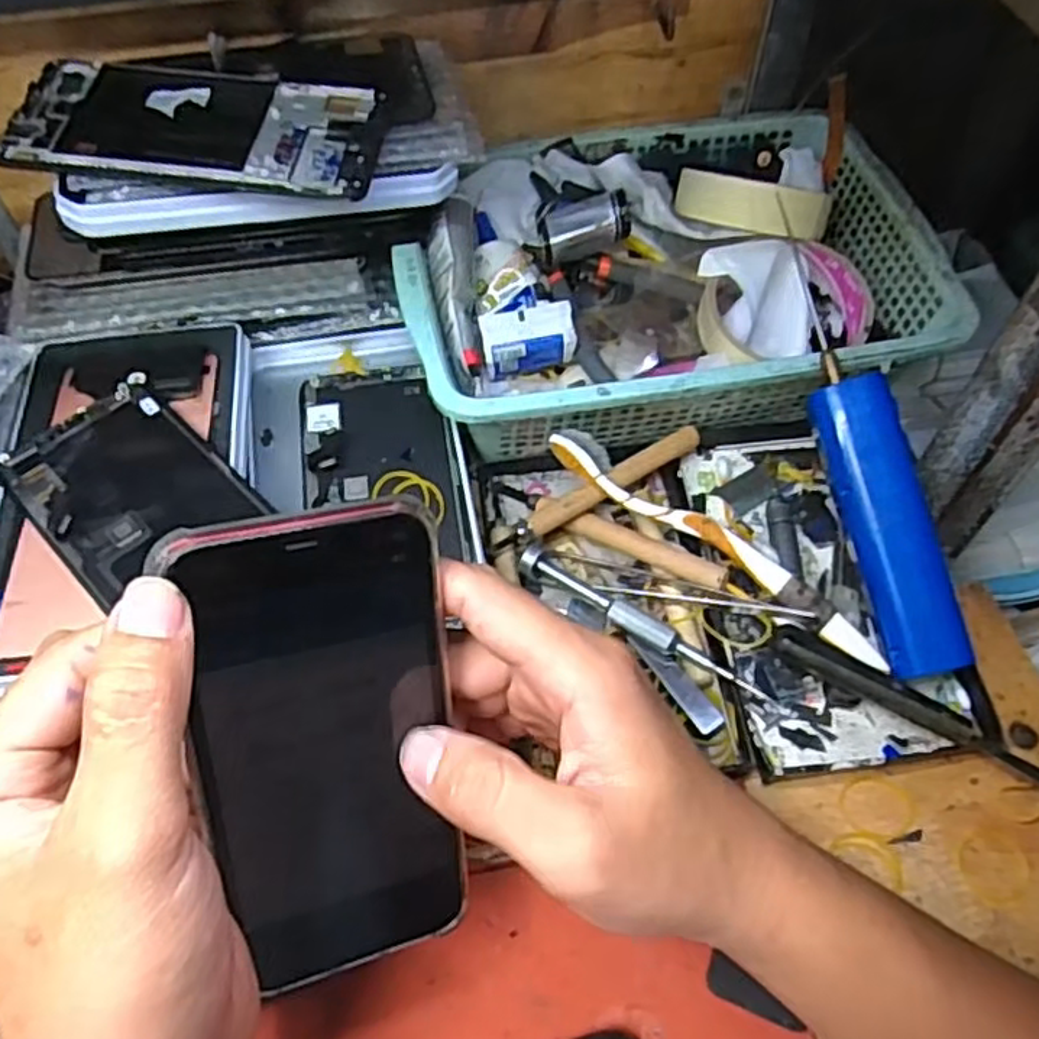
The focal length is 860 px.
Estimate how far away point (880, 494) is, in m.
0.373
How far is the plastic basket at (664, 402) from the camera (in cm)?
46.5
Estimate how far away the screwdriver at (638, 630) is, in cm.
38.8
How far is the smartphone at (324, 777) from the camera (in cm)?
25.3
